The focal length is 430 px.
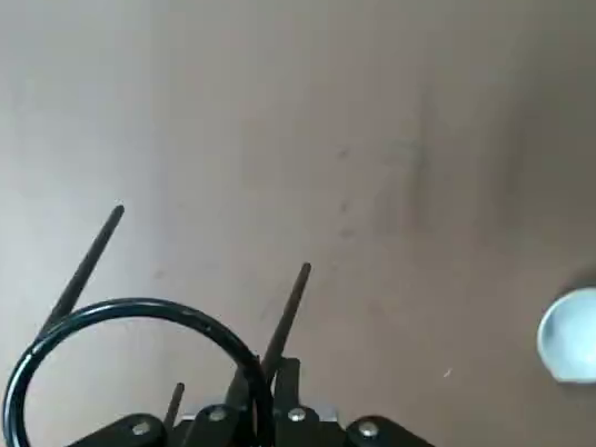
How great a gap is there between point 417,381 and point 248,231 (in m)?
0.176

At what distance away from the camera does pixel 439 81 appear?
0.962ft

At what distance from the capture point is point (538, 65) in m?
0.287

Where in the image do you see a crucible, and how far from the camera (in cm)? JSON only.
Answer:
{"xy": [589, 335], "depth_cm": 30.8}

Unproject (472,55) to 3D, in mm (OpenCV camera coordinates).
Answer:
(117, -113, 289)

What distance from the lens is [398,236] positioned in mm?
315

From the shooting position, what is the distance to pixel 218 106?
30.7 cm

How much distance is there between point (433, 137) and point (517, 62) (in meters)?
0.072

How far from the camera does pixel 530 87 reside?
290mm

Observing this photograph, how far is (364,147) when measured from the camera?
305mm

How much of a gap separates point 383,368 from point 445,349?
50 mm

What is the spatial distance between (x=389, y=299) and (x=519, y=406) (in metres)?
0.135

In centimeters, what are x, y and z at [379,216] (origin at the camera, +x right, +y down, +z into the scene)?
(5.9, -0.5, 31.3)

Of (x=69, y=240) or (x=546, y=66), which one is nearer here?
(x=546, y=66)

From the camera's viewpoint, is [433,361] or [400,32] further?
[433,361]

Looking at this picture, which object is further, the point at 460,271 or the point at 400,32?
the point at 460,271

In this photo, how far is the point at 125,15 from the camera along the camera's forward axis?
29.9 centimetres

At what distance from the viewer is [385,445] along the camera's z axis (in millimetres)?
95
